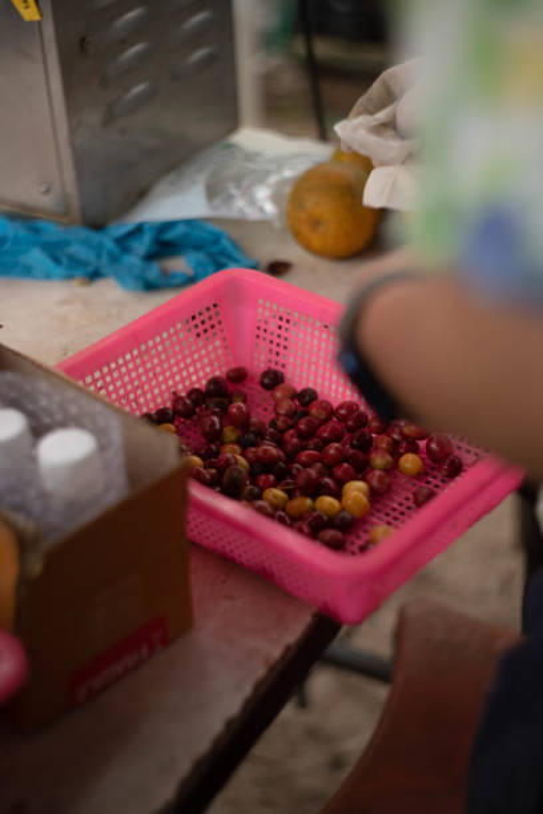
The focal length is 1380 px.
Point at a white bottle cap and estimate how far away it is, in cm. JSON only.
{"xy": [69, 464], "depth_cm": 74.3}
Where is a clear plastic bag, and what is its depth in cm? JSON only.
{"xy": [229, 185], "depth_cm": 156.2}
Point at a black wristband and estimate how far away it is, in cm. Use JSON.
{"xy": [357, 357], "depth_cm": 72.6}
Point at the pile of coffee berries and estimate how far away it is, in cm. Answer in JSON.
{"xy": [301, 452], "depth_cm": 104.0}
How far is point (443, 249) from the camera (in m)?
0.673
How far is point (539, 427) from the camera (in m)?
0.677
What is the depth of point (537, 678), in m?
0.723
